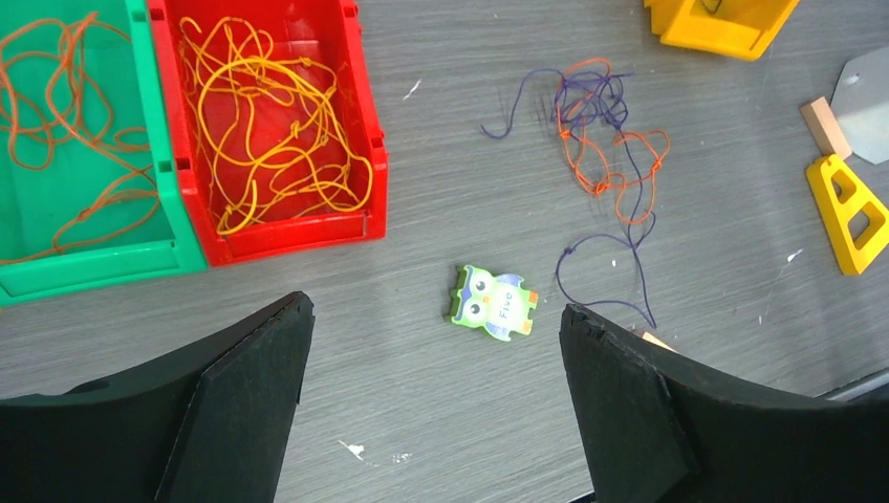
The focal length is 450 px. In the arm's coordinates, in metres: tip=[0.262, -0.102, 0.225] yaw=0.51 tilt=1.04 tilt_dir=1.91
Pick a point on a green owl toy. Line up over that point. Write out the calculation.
Green owl toy: at (492, 304)
Where the gripper would land: (362, 314)
Error right in the picture ≈ 0.101 m
Error up in the picture ≈ 0.008 m
Picture right, in the arm's axes = (cos(yaw), sin(yaw)) = (cos(0.51), sin(0.51)) = (0.873, 0.488)
Picture up, in the arm's axes = (-sin(yaw), cos(yaw)) = (-0.488, 0.873)
Move = error right · picture right + error up · picture up = 0.101 · (0.873, 0.488) + 0.008 · (-0.488, 0.873) = (0.084, 0.056) m
Goal = tip + move = (0.262, -0.102) + (0.084, 0.056) = (0.346, -0.046) m
Length of the move = √(0.084² + 0.056²) = 0.101 m
Lined up before moving (within 0.02 m)? 0.101 ≥ 0.02, so no
